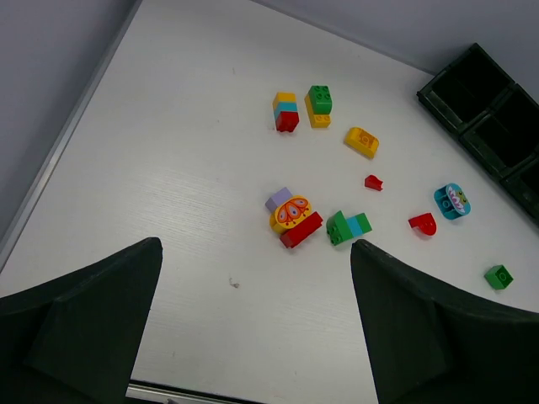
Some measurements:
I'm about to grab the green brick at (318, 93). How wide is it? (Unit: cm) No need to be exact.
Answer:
~4cm
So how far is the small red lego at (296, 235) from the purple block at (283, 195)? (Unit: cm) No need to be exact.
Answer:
~6cm
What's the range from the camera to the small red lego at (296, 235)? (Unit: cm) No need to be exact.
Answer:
~48cm
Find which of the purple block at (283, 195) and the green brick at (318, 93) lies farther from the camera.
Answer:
the green brick
